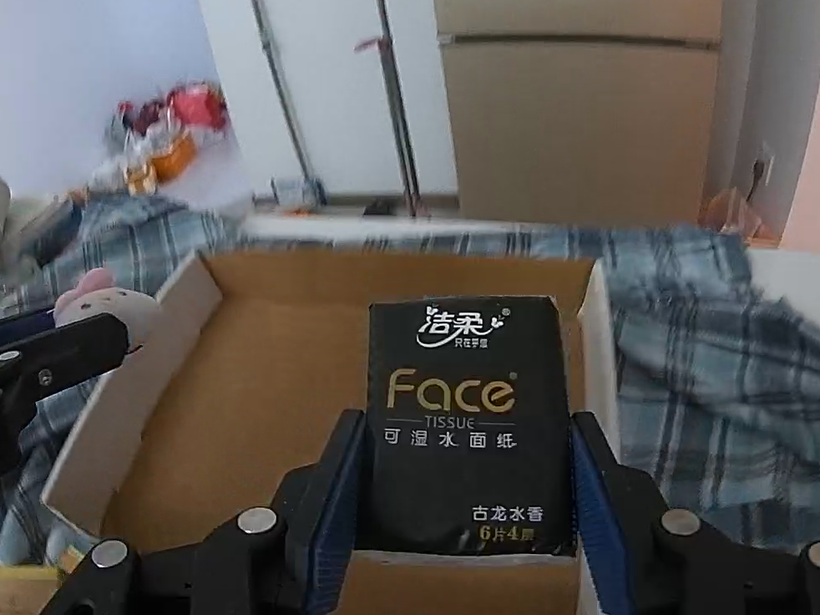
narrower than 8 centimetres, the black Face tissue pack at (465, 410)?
yep
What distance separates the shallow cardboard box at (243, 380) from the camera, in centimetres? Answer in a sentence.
The depth of the shallow cardboard box at (243, 380) is 26.4 centimetres.
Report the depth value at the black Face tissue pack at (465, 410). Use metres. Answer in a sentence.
Relative to the camera, the black Face tissue pack at (465, 410) sits at a depth of 0.111 metres.
